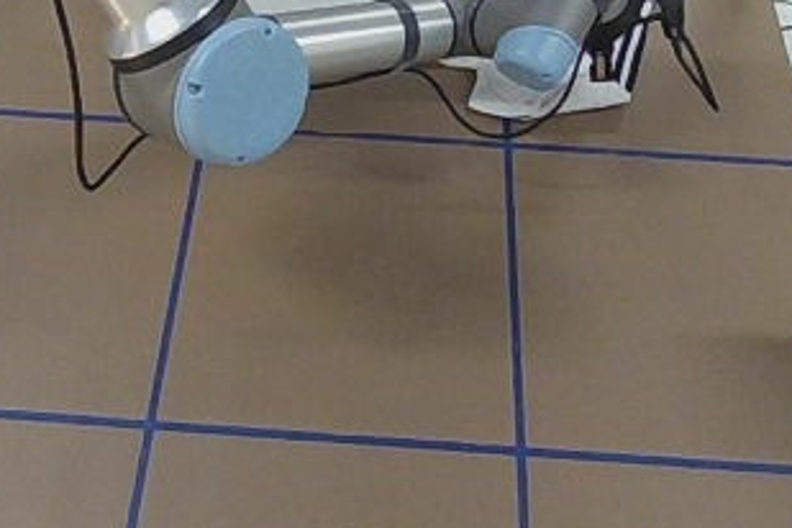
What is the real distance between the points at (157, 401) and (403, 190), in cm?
39.5
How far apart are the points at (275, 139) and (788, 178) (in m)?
0.785
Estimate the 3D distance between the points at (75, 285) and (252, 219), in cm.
22.5
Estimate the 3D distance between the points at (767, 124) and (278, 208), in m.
0.661
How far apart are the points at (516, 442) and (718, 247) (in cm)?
36.5
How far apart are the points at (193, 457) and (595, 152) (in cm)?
63.0
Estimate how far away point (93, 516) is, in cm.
97.2
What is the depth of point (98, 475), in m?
0.997
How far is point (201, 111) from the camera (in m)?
0.692
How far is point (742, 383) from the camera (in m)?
1.055
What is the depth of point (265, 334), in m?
1.084
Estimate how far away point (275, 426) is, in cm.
102.3
